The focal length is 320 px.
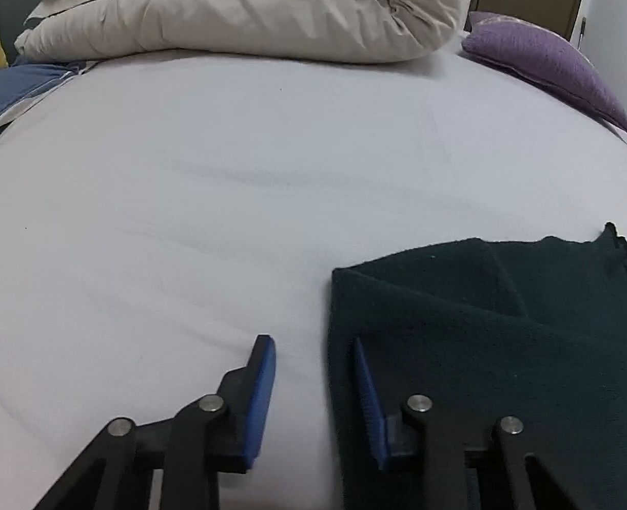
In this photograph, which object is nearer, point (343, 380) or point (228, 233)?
point (343, 380)

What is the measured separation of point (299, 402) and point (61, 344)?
0.117 metres

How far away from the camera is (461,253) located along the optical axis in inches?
5.78

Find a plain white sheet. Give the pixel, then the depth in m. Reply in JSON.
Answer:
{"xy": [209, 194], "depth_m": 0.178}

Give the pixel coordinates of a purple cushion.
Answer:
(547, 56)

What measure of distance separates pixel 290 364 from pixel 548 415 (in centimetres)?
12.8

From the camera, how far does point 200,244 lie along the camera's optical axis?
0.154 meters

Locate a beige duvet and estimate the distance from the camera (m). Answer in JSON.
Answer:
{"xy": [260, 4], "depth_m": 0.298}

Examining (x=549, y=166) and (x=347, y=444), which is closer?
(x=347, y=444)

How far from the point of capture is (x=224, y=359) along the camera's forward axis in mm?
118

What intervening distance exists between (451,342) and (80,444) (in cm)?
16.9

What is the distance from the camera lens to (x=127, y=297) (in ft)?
0.432

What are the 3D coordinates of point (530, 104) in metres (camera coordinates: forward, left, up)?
(0.366, -0.342, 0.239)

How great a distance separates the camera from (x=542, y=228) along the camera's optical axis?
18.1 centimetres

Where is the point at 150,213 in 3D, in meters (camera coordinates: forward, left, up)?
(0.167, 0.096, 0.025)

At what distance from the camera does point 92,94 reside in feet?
0.999

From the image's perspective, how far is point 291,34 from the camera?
1.044 ft

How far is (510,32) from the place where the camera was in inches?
17.10

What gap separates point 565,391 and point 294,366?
0.140 meters

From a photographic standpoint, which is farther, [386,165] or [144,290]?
[386,165]
